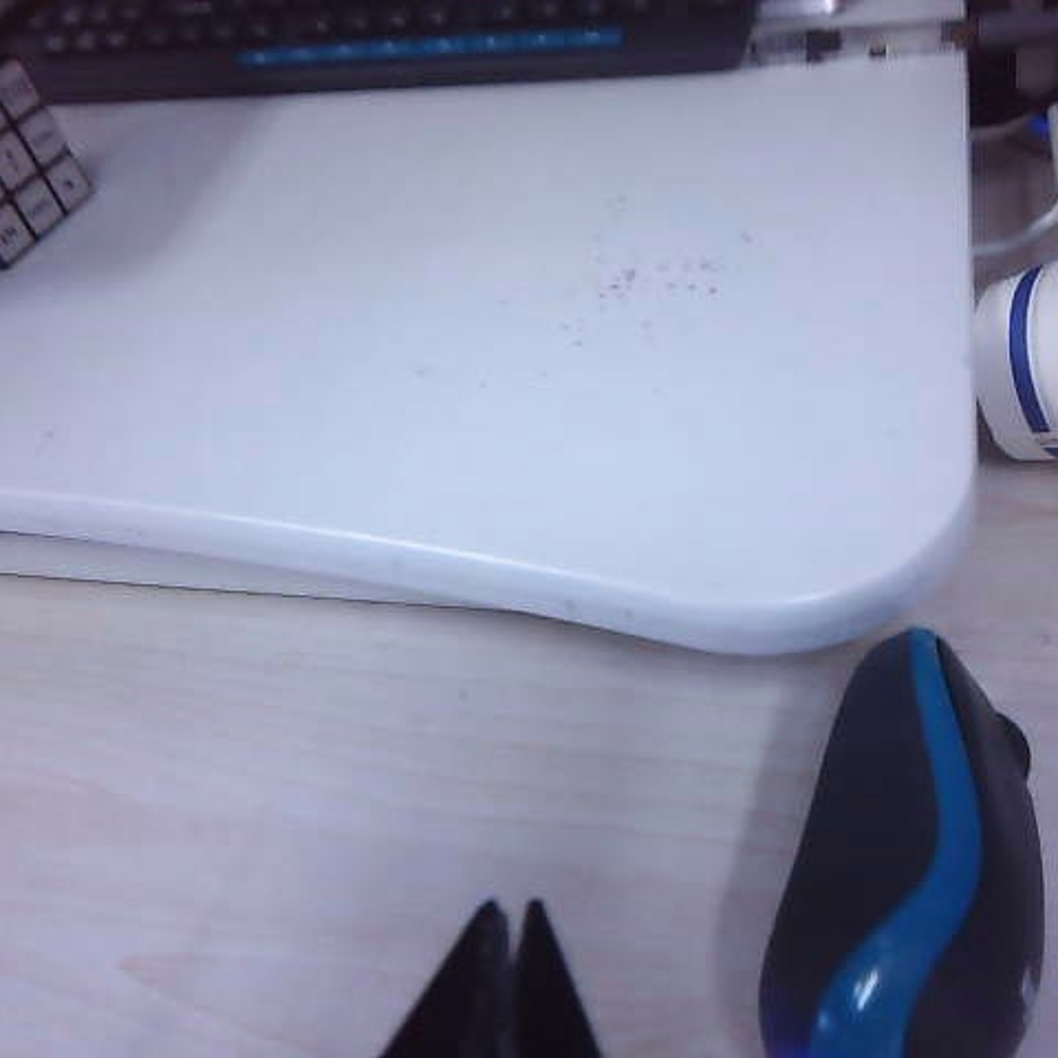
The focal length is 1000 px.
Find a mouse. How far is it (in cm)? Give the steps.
Pixel: (913, 884)
Edges: (801, 843), (1039, 843)
Size in the image = 1039 − 801 = 238 px
True size ≈ 4.3 cm
Depth = focal length × true size ÷ size in the image = 1000 × 4.3 ÷ 238 = 18.1 cm
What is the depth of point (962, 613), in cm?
27.0
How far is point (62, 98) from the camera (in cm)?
49.1
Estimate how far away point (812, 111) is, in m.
0.36
